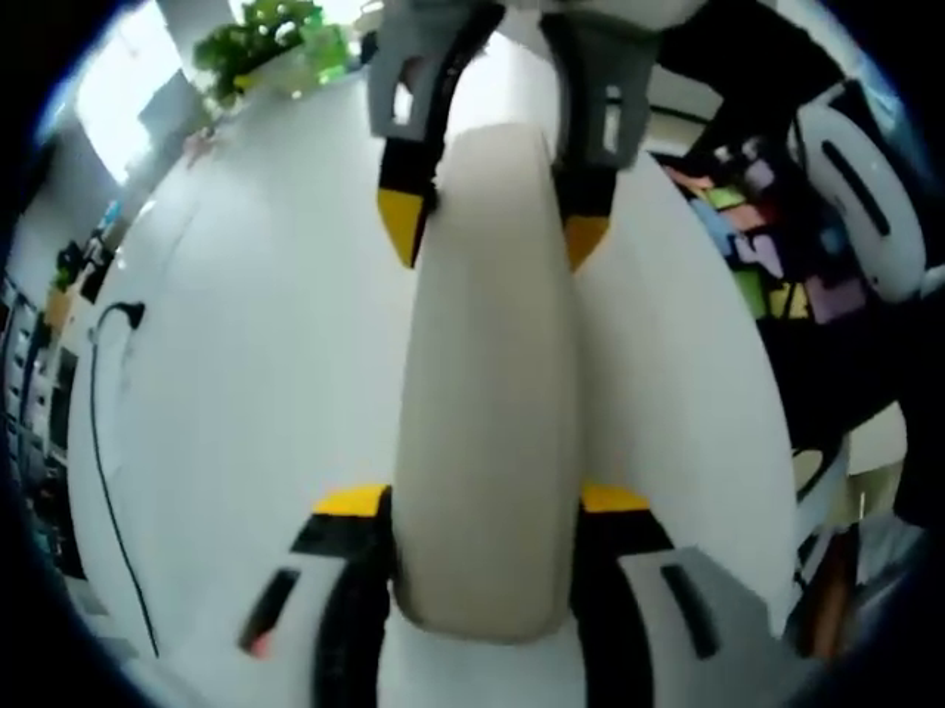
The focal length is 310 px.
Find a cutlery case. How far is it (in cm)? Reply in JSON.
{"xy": [485, 398], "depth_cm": 8.8}
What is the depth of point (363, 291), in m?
0.17
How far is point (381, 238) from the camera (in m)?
0.18
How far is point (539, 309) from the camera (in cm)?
9.5
